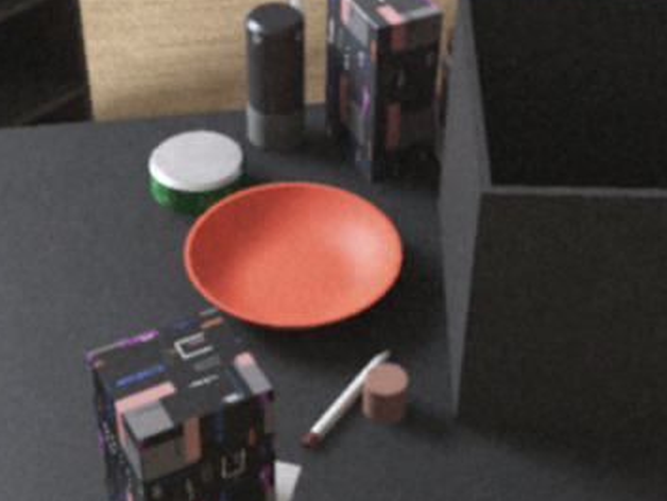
In this picture, how far from the camera is the bowl near [293, 256] (millimeters)? Format: JSON Answer: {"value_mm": 1124}
Could you estimate how far the point at [235, 157] is from the camera (millimeters)? Format: JSON Answer: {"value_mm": 1175}
Work out which of the point at [201, 329] and the box near [380, 70] is closer to the camera. Format: JSON Answer: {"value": "point at [201, 329]"}
How far does the camera sit from the can near [197, 172] (millimeters)? Format: JSON Answer: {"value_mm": 1158}
